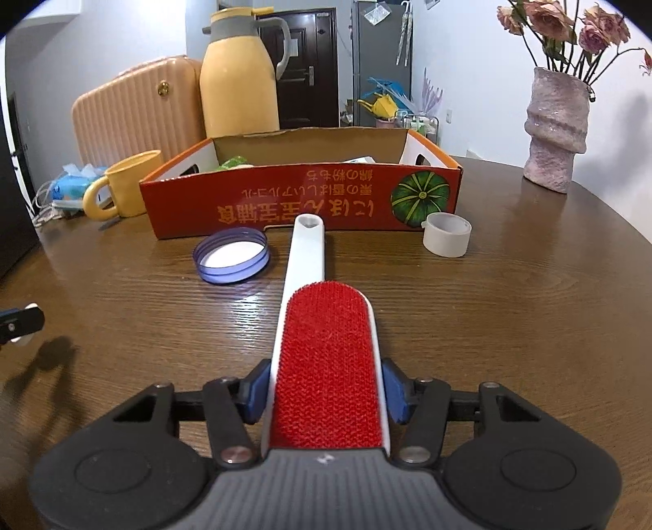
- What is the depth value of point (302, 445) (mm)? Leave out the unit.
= 95
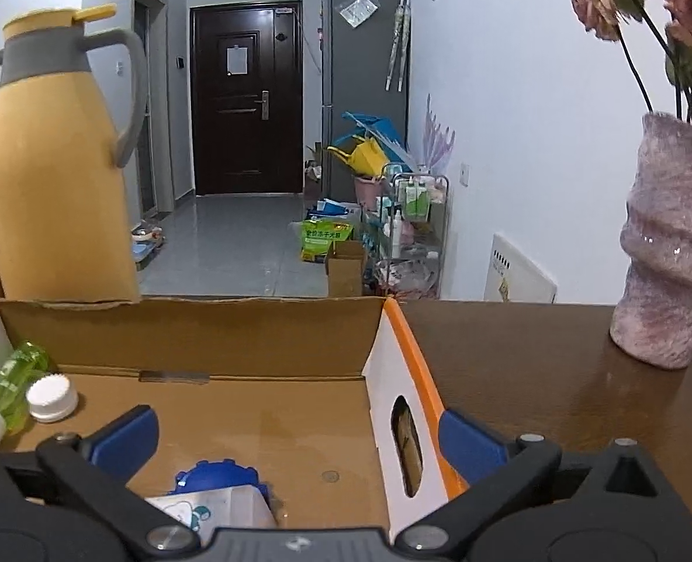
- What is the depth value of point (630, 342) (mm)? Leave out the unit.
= 374
